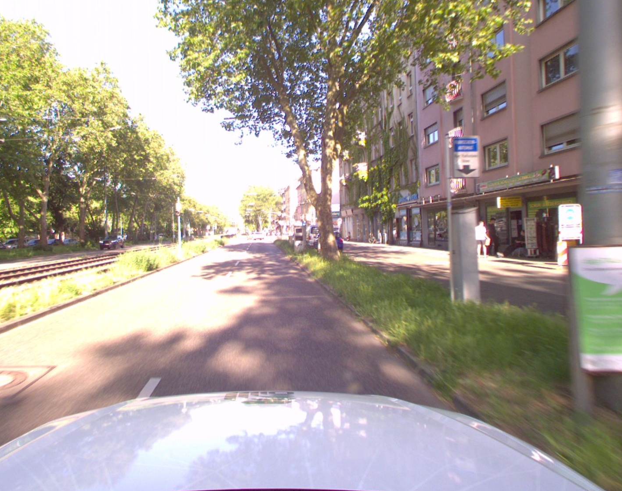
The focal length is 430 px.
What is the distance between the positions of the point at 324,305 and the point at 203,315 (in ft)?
8.38

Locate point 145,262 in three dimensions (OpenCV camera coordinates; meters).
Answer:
(-5.99, 0.63, 14.66)

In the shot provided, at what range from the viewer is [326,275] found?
12.3 meters

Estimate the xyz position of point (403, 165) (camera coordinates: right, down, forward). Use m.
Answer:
(7.47, -6.72, 37.25)

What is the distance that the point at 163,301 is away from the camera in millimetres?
9411

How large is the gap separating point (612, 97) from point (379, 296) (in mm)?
5139

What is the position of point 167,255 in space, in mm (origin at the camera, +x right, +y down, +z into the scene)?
(-6729, 484, 19037)

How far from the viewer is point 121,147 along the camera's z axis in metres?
39.7

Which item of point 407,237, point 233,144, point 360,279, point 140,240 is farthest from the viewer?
point 140,240

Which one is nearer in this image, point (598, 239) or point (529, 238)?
point (598, 239)

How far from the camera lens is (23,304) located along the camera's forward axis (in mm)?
7179

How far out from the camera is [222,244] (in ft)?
144

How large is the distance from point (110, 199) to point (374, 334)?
216 feet

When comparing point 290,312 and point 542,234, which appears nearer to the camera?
point 290,312

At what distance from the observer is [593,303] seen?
11.1 ft

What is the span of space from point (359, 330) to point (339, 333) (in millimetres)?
374

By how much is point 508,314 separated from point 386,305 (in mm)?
2339

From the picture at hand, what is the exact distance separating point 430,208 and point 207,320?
27021 millimetres

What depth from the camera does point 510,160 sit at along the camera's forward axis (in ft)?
72.5

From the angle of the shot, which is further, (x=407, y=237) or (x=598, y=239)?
(x=407, y=237)

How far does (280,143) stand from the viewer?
23.9 m

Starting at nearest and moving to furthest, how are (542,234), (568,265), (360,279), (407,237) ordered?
(568,265) < (360,279) < (542,234) < (407,237)

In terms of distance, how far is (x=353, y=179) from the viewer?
5371 centimetres
